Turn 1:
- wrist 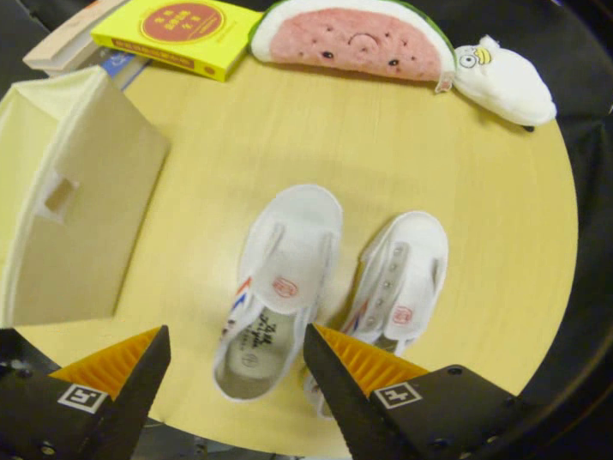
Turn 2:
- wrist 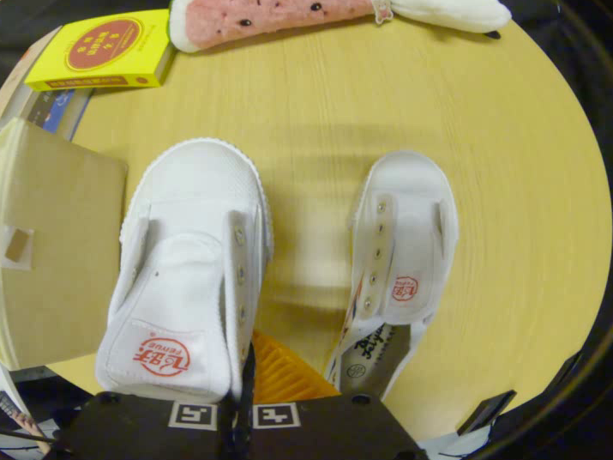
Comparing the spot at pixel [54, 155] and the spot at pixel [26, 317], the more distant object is the spot at pixel [54, 155].
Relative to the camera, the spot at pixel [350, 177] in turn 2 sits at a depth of 25 cm.
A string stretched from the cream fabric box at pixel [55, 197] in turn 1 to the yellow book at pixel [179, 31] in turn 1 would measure 34 cm.
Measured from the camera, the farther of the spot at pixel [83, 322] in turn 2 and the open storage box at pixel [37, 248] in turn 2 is the spot at pixel [83, 322] in turn 2.
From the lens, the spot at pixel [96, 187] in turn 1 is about 19 cm away.
